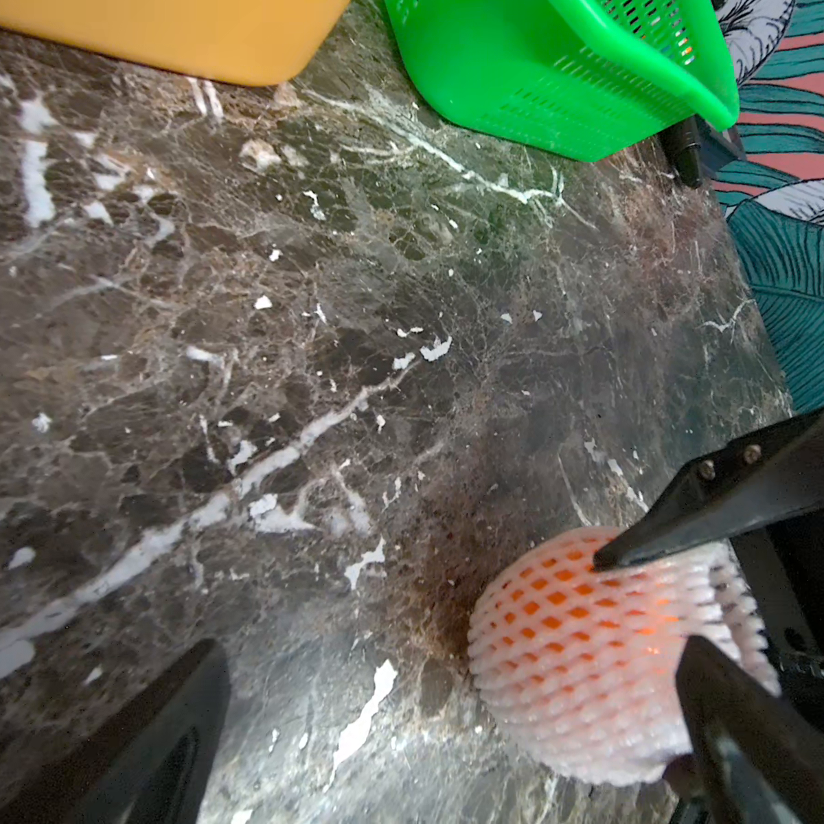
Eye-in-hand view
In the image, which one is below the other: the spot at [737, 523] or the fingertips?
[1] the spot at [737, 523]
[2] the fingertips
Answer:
2
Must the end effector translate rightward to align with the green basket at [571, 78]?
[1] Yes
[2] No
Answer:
1
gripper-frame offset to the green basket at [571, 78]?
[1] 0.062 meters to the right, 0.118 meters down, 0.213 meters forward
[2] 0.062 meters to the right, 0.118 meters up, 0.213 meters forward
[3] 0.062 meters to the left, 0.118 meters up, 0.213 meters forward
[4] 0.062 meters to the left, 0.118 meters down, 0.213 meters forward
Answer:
2
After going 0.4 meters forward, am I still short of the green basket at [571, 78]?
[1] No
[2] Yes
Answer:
1
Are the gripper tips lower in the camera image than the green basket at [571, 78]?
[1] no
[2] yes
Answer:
2
